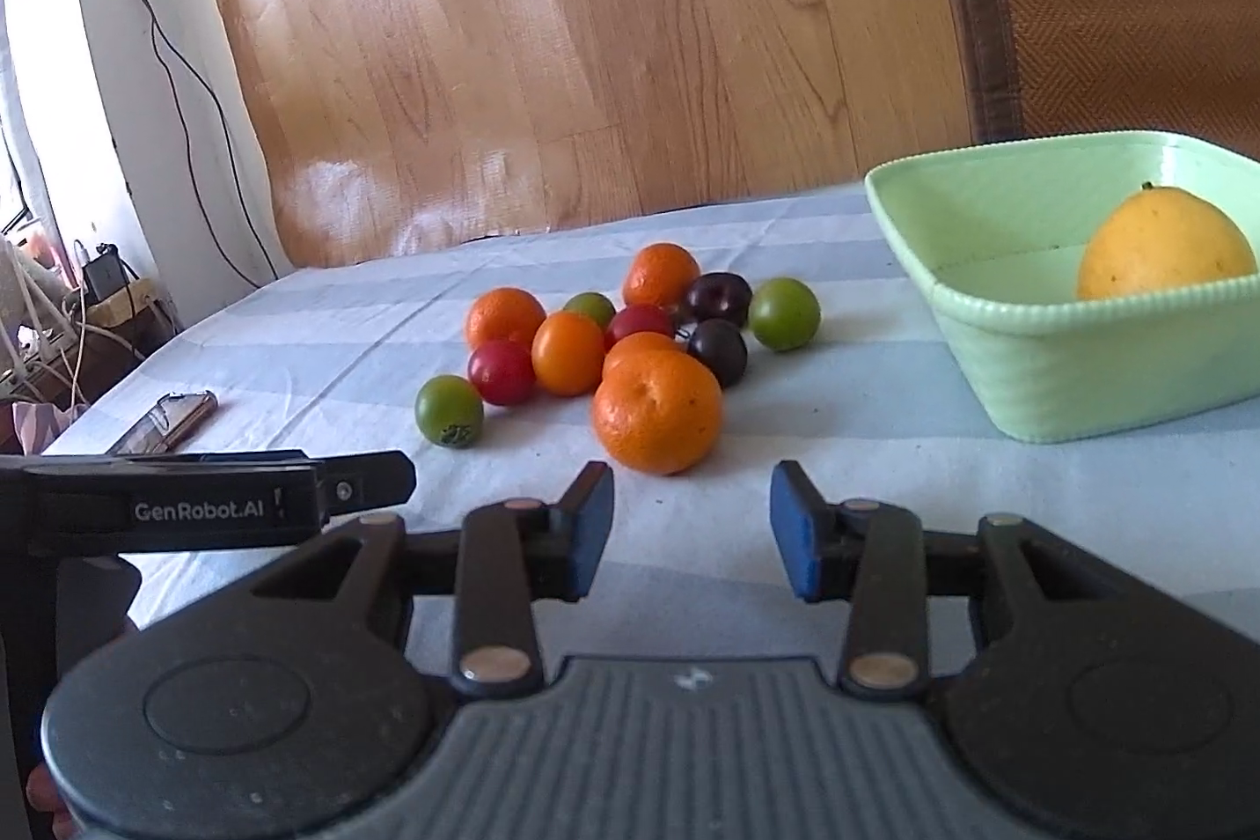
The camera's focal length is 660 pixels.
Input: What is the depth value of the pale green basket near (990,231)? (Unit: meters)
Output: Estimated at 0.283 meters.
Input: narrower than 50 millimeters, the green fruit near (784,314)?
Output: yes
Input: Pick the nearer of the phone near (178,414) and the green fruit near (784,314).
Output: It's the green fruit.
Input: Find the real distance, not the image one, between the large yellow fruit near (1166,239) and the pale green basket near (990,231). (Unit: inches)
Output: About 5.4 inches apart.
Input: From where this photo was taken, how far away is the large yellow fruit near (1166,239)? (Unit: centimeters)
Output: Around 14.8 centimeters.
